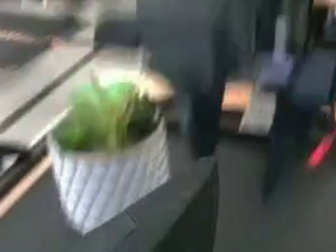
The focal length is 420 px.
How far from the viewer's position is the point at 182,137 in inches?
28.07

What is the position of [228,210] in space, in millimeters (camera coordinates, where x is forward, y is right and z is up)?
(565, 81, -113)

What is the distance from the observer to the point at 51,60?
9.823 feet

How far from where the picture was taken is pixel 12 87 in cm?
269.9

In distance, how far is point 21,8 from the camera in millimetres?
3852

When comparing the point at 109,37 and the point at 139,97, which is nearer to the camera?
the point at 109,37

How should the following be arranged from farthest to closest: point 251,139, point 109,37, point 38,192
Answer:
1. point 251,139
2. point 38,192
3. point 109,37

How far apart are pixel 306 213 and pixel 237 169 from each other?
130 millimetres

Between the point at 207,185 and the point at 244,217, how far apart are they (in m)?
0.480

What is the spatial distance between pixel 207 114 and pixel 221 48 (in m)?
0.078

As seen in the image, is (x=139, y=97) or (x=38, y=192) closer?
(x=139, y=97)

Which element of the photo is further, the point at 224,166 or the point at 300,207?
the point at 224,166

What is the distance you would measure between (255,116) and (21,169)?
1.184 ft

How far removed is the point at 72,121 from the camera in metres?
0.503

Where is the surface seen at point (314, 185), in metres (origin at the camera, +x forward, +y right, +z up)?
(0.586, 0.209, -0.088)

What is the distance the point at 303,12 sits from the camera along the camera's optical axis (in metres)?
0.215

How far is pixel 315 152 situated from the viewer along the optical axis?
0.645 metres

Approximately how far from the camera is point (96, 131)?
1.581ft

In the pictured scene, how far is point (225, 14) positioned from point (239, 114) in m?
0.556

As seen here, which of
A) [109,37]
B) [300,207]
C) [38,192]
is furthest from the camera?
[38,192]

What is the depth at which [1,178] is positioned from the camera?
0.643 m

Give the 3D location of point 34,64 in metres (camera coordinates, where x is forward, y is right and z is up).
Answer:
(2.944, -0.826, 0.399)
